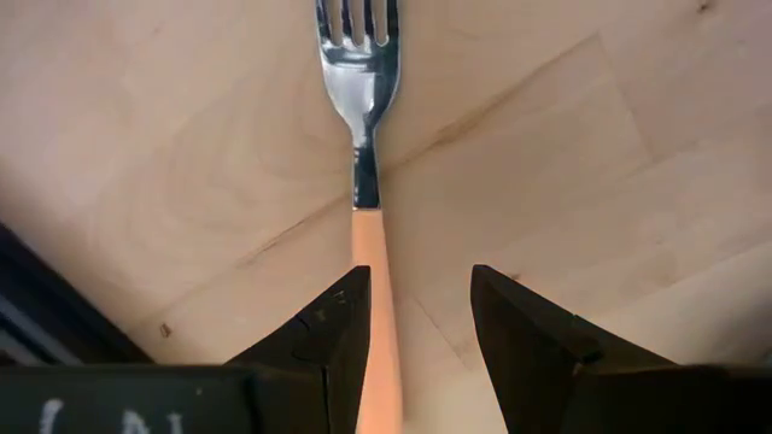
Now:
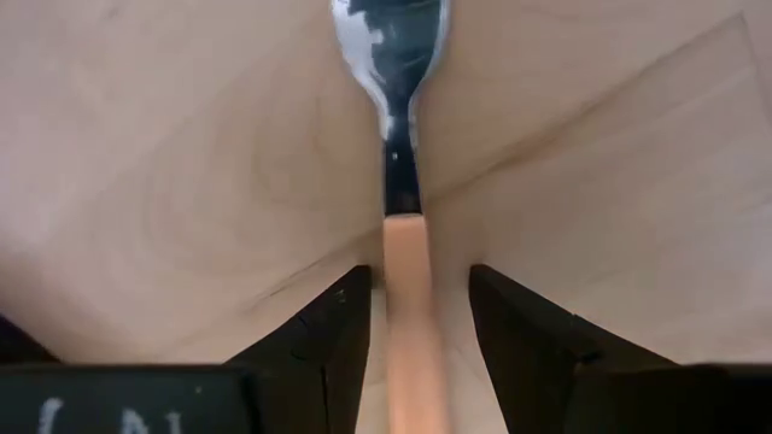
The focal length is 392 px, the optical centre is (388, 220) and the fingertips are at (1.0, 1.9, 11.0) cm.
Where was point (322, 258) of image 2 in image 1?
[305, 219]
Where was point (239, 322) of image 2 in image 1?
[238, 274]
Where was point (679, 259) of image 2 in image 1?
[579, 217]
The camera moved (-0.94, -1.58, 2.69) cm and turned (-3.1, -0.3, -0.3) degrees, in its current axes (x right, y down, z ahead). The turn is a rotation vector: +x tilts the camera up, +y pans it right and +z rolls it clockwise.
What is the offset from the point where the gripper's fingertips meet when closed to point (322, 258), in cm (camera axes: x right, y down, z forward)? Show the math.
Same point in image 1: (305, 219)
Lens distortion: small
Without the rotation = (305, 219) rotated by (3.1, 0.3, 0.3) degrees = (307, 197)
Parallax in y = 197 - 258 = -61 px
Pixels from centre = 197 - 220 = -23 px
Depth = (focal length · move down - pixels from centre · move ahead) / parallax = (392 · (-1.58) - (-23) · 2.69) / (-61) = (-619.36 - (-61.87)) / (-61) = -557.49 / (-61) = 9.1 cm
Right of the camera = (x - centre x) · depth / focal length = (322 - 388) · 9.1 / 392 = -1.5 cm
Down from the camera = (y - centre y) · depth / focal length = (258 - 220) · 9.1 / 392 = 0.9 cm
From the fingertips = (right, down, depth) - fingertips = (-1.5, 0.9, 9.1) - (1.0, 1.9, 11.0) = (-2.5, -1.0, -1.9) cm
Between the fingers? maybe
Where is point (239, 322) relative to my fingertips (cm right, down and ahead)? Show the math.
Same point in image 1: (238, 274)
Lens distortion: small
Without the rotation = (238, 274) rotated by (3.1, 0.3, 0.3) degrees = (241, 252)
Parallax in y = 252 - 322 = -70 px
Pixels from centre = 252 - 220 = 32 px
Depth = (focal length · move down - pixels from centre · move ahead) / parallax = (392 · (-1.58) - 32 · 2.69) / (-70) = (-619.36 - 86.08) / (-70) = -705.44 / (-70) = 10.1 cm
Right of the camera = (x - centre x) · depth / focal length = (239 - 388) · 10.1 / 392 = -3.8 cm
Down from the camera = (y - centre y) · depth / focal length = (322 - 220) · 10.1 / 392 = 2.6 cm
From the fingertips = (right, down, depth) - fingertips = (-3.8, 2.6, 10.1) - (1.0, 1.9, 11.0) = (-4.8, 0.7, -0.9) cm
Between the fingers? maybe
